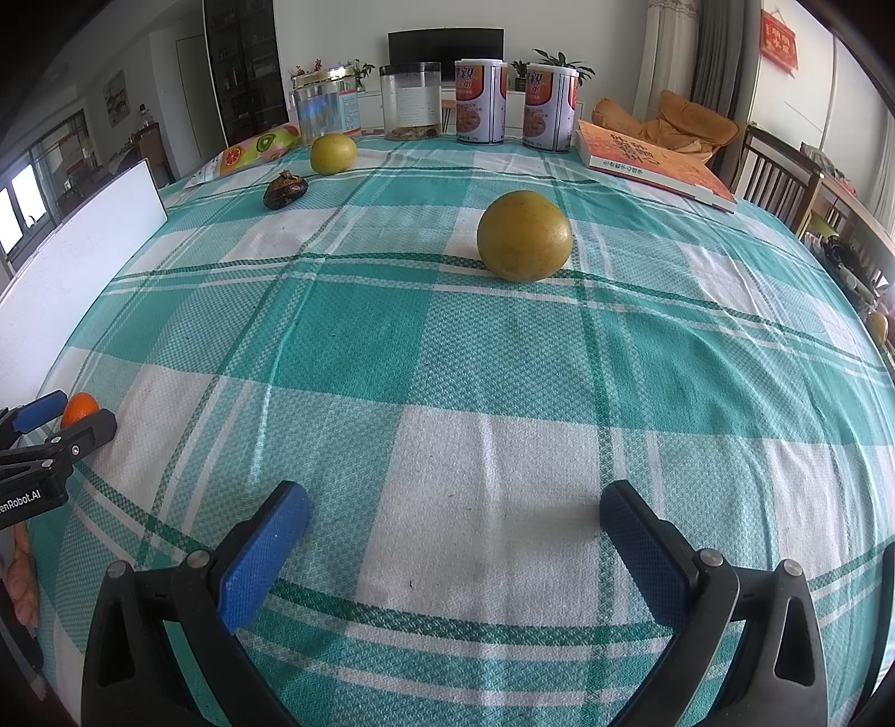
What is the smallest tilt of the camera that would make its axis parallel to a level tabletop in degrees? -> 51
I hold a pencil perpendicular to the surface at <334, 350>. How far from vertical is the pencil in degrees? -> 0
